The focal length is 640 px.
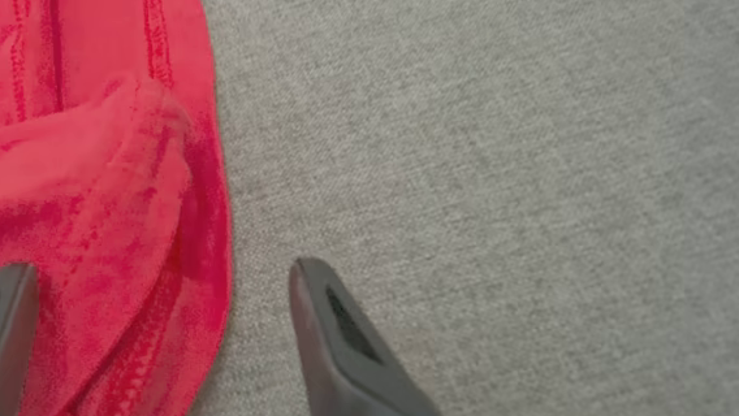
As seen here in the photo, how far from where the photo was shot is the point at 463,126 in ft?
0.492

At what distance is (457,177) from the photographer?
14.2 cm

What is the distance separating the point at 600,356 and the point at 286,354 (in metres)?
0.053

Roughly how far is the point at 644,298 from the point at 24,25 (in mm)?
170

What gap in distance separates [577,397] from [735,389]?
0.075 feet

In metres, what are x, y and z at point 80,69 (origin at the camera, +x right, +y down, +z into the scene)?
(-0.080, -0.041, 0.170)

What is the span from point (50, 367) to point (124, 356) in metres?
0.014

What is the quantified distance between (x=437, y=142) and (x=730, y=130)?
54 millimetres

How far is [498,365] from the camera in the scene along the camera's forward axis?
0.118 m

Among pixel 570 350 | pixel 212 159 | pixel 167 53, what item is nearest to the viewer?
pixel 570 350

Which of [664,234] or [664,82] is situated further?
[664,82]

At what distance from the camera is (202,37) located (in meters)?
0.171

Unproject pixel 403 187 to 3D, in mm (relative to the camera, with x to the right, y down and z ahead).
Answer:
(7, -4, 141)

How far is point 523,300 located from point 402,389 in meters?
0.046

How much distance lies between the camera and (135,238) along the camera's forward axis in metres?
0.119

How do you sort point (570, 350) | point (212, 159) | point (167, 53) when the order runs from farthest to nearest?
point (167, 53) → point (212, 159) → point (570, 350)

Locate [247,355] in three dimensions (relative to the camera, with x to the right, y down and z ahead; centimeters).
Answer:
(-2.3, 2.9, 12.1)

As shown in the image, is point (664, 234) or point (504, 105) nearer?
point (664, 234)

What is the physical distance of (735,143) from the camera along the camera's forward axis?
144 mm

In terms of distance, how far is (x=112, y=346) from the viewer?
110mm

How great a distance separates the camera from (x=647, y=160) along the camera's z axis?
142 mm

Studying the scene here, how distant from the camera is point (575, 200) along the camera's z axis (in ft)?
0.451

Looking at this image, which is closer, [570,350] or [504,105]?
[570,350]
